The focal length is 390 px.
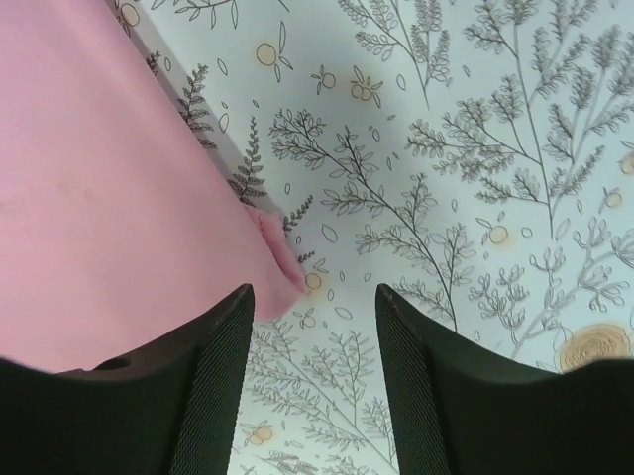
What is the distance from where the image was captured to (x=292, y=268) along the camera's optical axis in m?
0.20

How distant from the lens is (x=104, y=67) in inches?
6.33

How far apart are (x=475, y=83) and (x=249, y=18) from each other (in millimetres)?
97

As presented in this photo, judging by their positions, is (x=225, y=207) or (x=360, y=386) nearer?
(x=225, y=207)

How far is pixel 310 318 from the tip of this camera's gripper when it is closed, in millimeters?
60

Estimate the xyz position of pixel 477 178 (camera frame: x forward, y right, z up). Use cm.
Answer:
(17.8, 7.4, 2.9)

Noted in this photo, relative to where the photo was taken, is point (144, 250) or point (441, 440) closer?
point (441, 440)

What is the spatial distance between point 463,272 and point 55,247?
0.20 metres

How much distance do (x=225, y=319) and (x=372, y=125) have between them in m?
0.11

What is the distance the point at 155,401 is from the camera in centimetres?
6.2

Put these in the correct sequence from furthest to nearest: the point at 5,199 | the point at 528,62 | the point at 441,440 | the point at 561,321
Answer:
1. the point at 561,321
2. the point at 5,199
3. the point at 528,62
4. the point at 441,440

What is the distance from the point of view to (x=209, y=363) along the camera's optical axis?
90mm

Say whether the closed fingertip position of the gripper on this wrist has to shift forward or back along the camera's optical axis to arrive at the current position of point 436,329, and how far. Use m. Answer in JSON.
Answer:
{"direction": "back", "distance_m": 0.051}

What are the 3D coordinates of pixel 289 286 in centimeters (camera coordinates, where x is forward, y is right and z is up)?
(19.5, -1.4, -2.2)

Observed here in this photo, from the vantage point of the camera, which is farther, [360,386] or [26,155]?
[360,386]

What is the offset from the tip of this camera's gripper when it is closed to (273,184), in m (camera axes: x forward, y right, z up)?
(0.030, -0.019, 0.046)

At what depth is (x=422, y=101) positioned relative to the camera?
0.544 ft

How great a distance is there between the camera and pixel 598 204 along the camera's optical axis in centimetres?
18.2

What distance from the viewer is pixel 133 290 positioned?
20.1 cm

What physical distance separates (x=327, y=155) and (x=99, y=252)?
4.83 inches

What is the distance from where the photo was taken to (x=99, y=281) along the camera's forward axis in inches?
7.82

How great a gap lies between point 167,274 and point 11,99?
0.331 ft

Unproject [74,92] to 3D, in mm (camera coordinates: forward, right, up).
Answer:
(165, -104, 64)

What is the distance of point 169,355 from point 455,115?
148mm

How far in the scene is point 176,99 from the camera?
166 millimetres

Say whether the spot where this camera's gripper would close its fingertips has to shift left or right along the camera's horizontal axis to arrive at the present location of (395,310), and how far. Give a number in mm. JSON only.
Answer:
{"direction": "right", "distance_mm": 24}

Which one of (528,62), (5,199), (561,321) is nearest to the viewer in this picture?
(528,62)
